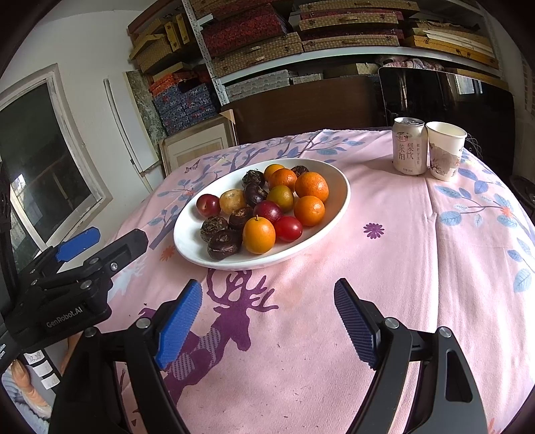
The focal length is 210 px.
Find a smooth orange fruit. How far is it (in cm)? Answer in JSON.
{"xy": [309, 210], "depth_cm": 23.0}
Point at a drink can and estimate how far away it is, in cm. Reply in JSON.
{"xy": [409, 133], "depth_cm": 23.6}
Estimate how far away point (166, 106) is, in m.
1.238
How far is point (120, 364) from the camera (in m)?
0.161
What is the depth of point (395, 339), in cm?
5.4
